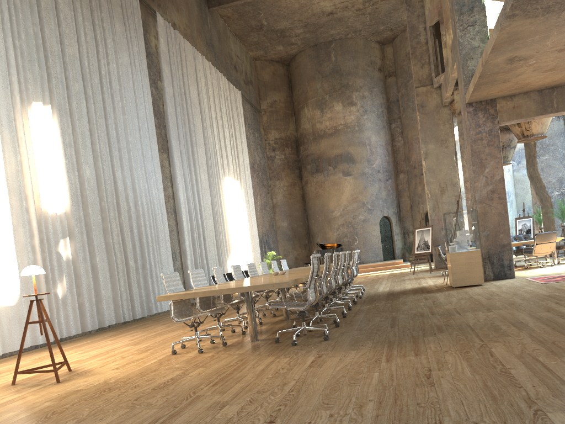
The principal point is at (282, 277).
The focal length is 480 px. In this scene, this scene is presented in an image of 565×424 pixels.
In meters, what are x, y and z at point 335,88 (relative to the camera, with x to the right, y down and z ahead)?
(2.66, -9.44, 24.23)

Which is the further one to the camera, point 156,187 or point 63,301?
point 156,187

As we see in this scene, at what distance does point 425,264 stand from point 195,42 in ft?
44.2

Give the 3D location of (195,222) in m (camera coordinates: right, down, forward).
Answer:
(-2.71, -1.71, 15.10)

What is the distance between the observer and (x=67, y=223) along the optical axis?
370 inches

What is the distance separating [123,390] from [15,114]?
21.0 ft

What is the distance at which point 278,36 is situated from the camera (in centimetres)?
2301

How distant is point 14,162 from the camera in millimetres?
8172

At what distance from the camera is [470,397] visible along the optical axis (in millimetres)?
3013

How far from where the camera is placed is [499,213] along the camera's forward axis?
1041cm

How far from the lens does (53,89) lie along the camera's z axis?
934cm

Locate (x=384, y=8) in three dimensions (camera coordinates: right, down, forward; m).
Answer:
(4.52, -11.96, 21.52)

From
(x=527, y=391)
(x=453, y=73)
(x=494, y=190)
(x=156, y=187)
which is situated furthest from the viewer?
(x=453, y=73)

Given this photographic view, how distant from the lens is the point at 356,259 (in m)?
11.2

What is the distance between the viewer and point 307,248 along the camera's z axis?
26.6 meters

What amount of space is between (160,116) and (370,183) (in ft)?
42.9

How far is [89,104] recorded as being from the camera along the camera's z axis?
10.4 meters

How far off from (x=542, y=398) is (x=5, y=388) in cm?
510

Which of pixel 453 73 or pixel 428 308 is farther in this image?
pixel 453 73

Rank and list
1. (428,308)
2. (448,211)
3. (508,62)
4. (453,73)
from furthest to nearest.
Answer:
(448,211)
(453,73)
(508,62)
(428,308)

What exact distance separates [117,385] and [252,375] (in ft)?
4.44

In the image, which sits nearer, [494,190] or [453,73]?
[494,190]

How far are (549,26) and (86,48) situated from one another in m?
9.01
